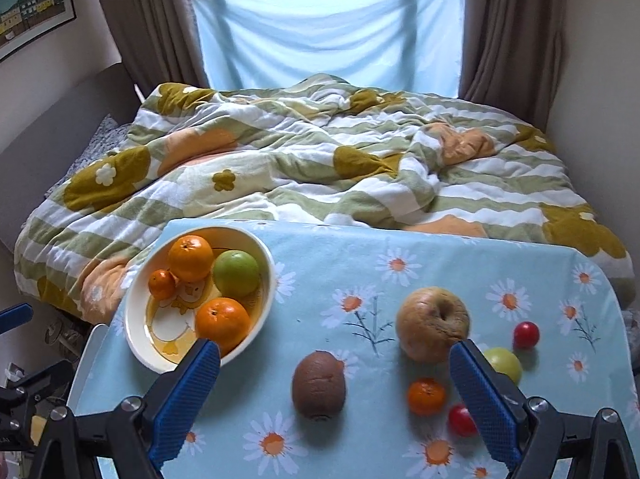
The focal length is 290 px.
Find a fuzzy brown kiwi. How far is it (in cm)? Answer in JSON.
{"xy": [319, 384], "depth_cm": 23.3}
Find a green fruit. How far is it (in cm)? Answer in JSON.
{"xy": [505, 362], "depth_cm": 21.4}
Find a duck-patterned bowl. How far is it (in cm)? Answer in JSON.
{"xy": [137, 298], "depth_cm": 30.8}
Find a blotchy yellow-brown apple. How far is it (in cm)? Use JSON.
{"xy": [431, 330], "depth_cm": 22.9}
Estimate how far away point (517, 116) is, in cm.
107.0
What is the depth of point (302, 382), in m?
0.237
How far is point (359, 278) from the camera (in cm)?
33.7
